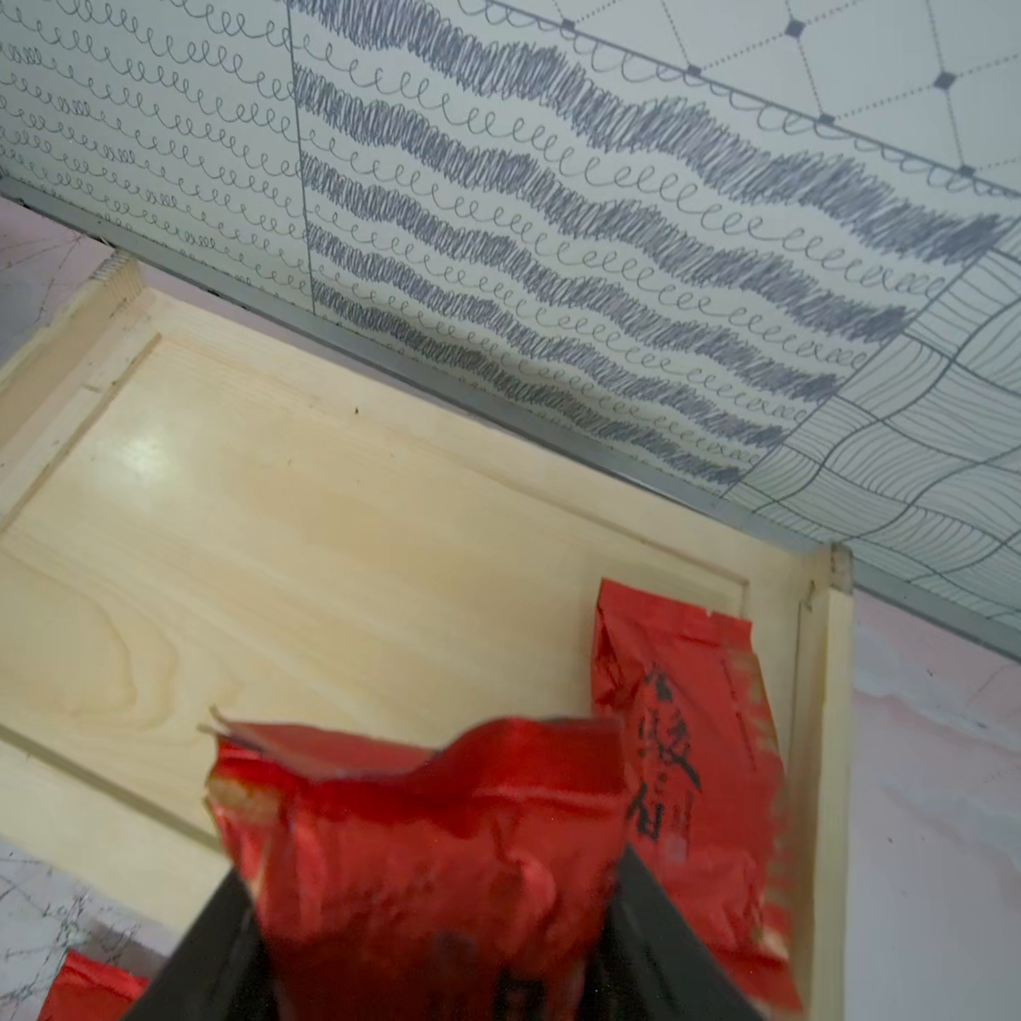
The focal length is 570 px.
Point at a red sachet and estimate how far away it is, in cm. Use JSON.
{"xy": [427, 869], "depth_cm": 6.4}
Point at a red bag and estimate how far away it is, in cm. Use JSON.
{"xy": [676, 664], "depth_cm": 18.1}
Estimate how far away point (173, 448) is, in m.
0.218
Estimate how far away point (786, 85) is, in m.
0.279
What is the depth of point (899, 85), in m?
0.262
